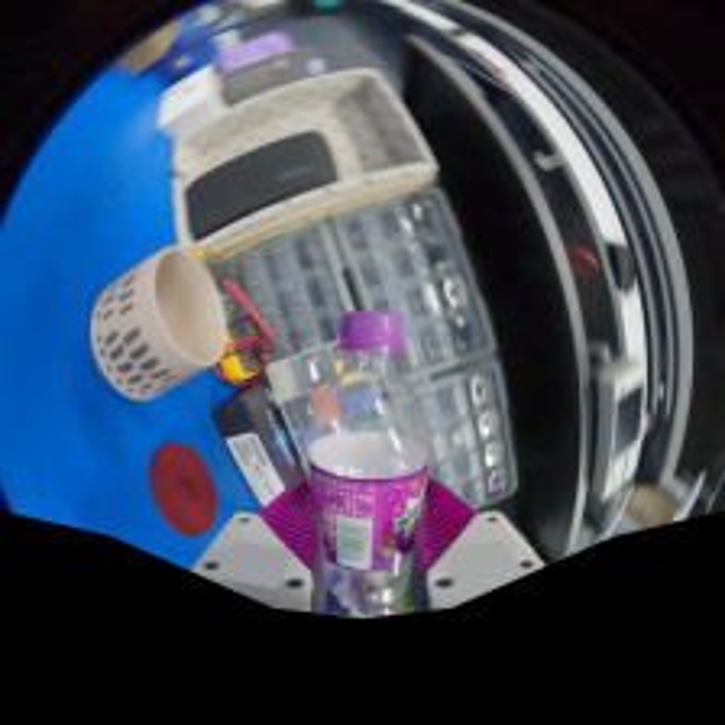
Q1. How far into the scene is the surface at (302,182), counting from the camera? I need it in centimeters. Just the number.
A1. 28.6

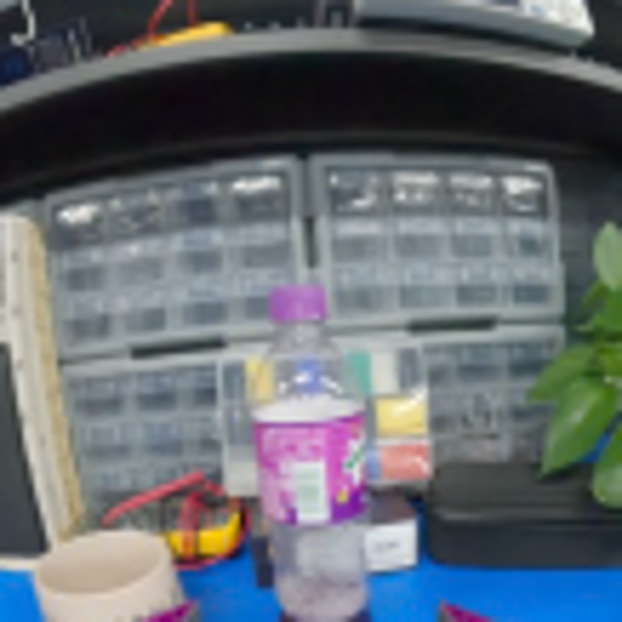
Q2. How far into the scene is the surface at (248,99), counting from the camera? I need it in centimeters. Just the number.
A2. 46.4

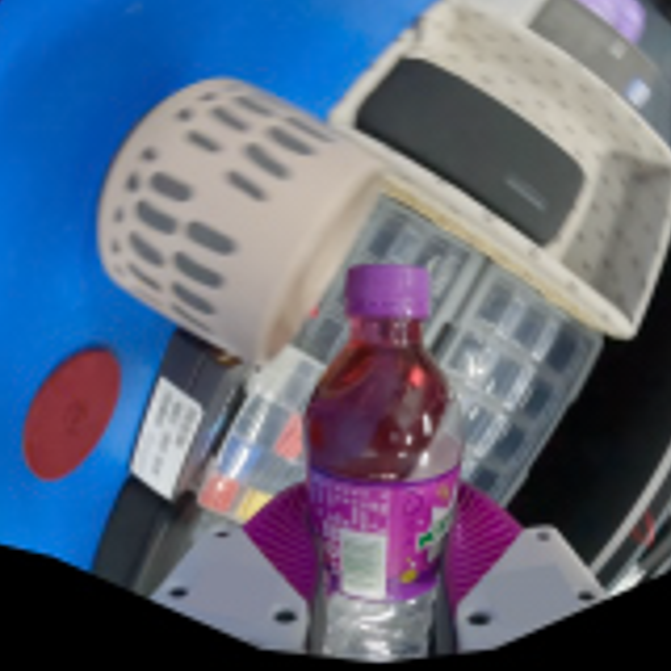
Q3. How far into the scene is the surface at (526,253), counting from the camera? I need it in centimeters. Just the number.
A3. 26.7

